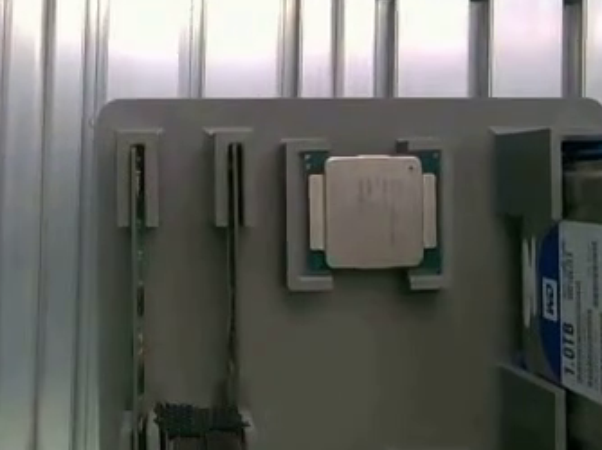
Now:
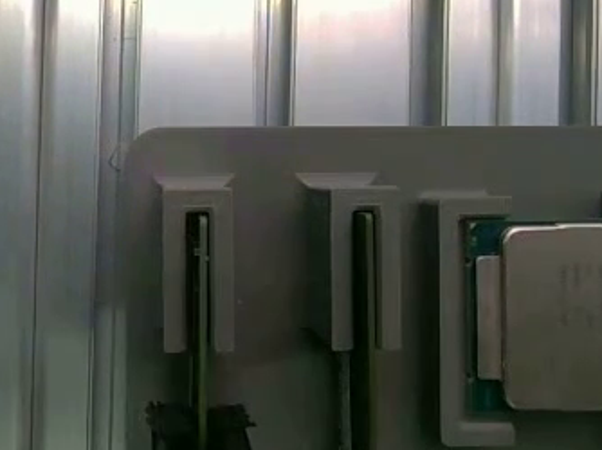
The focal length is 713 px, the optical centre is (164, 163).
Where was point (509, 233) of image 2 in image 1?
[328, 161]
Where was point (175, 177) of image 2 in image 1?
[125, 127]
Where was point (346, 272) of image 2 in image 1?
[226, 181]
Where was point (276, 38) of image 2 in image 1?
[193, 43]
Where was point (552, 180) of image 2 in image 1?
[363, 132]
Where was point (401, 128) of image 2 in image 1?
[268, 99]
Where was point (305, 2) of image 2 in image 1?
[211, 21]
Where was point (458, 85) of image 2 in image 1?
[308, 73]
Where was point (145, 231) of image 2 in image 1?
[110, 163]
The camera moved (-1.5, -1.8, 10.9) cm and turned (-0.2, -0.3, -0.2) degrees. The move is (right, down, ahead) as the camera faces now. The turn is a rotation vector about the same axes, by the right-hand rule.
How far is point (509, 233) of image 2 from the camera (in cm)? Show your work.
Match in image 1: (328, 161)
Lens distortion: small
Without the rotation = (328, 161) rotated by (0.2, 0.3, 0.2) degrees = (332, 159)
Shift in x = 332 − 509 = -177 px
Pixels from centre = 332 − 164 = 168 px
Depth = (focal length × move right − pixels from centre × move ahead) ÷ shift = (713 × (-1.5) − 168 × 10.9) ÷ (-177) = (-1069.5 − 1831.2) ÷ (-177) = -2900.7 ÷ (-177) = 16.4 cm
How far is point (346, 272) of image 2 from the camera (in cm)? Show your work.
Match in image 1: (226, 181)
Lens distortion: small
Without the rotation = (226, 181) rotated by (0.2, 0.3, 0.2) degrees = (230, 179)
Shift in x = 230 − 346 = -116 px
Pixels from centre = 230 − 164 = 66 px
Depth = (focal length × move right − pixels from centre × move ahead) ÷ shift = (713 × (-1.5) − 66 × 10.9) ÷ (-116) = (-1069.5 − 719.4) ÷ (-116) = -1788.9 ÷ (-116) = 15.4 cm
